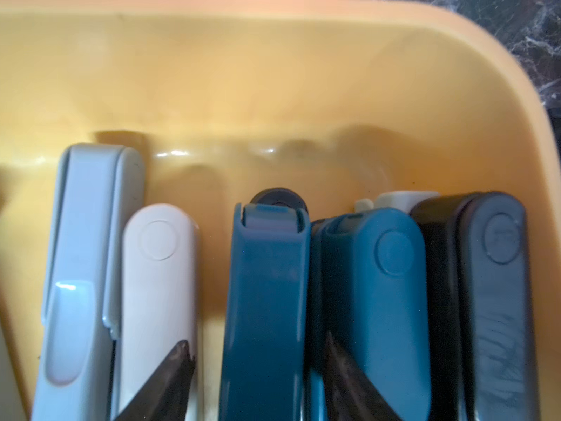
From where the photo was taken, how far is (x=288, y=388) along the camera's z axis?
0.246 ft

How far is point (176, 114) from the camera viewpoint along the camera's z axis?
0.339ft

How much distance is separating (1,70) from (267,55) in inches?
3.42

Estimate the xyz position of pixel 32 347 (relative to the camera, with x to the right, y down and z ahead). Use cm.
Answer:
(-12.7, 6.6, 10.6)

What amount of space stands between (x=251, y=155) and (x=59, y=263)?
0.103m

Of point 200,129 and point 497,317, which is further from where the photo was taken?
point 200,129

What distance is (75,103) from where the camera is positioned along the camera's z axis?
85 mm

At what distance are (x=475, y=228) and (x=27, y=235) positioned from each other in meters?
0.201

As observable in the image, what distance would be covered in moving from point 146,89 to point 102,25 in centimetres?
2.4

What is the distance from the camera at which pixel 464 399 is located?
0.085 m

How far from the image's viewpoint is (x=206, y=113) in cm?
10.7

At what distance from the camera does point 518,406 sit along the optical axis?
0.087 meters

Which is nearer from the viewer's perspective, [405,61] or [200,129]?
[405,61]

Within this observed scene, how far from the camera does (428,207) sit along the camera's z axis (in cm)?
10.1

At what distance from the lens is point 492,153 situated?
10.3cm

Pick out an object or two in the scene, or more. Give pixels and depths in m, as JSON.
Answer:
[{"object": "yellow storage box", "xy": [249, 72], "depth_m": 0.090}, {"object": "dark teal pliers", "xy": [264, 291], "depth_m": 0.078}]

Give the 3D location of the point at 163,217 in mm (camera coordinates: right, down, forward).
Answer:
(-51, 3, 98)

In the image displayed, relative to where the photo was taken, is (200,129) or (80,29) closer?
(80,29)
